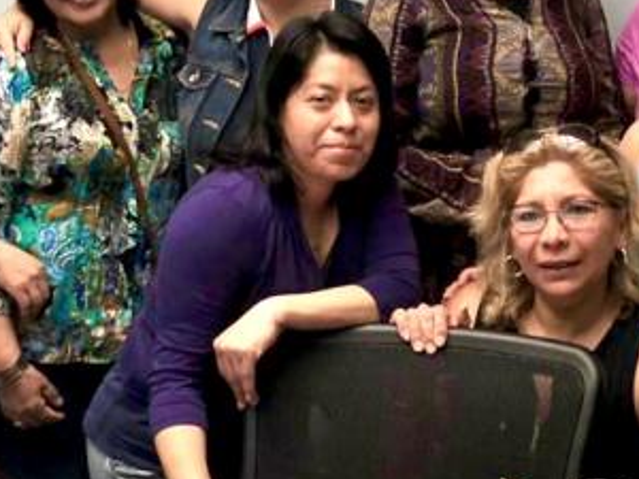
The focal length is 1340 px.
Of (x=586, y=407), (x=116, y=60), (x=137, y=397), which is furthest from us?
(x=116, y=60)

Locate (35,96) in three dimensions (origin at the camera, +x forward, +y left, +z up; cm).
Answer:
(219, 45, 23)

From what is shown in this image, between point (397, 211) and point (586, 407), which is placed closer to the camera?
point (586, 407)

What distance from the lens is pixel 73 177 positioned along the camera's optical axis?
220 centimetres

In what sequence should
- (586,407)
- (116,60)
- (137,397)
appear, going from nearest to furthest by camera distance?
(586,407), (137,397), (116,60)

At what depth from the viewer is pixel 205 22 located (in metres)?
2.34

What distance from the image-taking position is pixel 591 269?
179 cm

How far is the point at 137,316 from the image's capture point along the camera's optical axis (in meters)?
2.15

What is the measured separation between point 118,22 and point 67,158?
0.96 ft

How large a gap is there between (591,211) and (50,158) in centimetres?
88

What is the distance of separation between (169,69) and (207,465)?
771 millimetres

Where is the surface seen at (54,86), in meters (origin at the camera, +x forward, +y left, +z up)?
(2.21, 0.43, 0.25)

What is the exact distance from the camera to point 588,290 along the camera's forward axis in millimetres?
1819

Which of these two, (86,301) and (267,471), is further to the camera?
(86,301)

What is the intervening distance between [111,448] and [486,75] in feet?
2.79

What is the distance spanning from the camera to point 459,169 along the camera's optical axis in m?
2.25

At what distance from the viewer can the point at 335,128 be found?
1852mm

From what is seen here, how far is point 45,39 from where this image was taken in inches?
88.5

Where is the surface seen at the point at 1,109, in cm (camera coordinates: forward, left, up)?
(217, 50, 21)

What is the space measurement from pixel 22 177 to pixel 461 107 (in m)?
0.72

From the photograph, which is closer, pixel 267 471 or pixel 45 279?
pixel 267 471

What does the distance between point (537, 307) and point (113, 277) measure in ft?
2.47

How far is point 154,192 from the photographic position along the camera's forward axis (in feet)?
7.39
